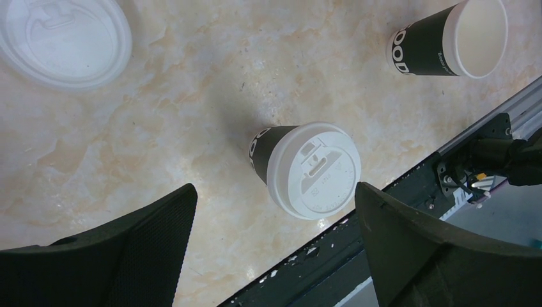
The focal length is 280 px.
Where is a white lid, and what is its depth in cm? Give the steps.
Location: (315, 163)
Edges: (280, 205), (349, 136)
Size in the image = sqrt((349 - 280)^2 + (205 - 136)^2) = 98 px
Physical size: about 8.3 cm
Depth = focal length * physical size / size in the image = 280 * 8.3 / 98 = 23.7 cm
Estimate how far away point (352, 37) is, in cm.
36.2
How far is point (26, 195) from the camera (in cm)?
25.4
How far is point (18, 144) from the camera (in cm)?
24.5
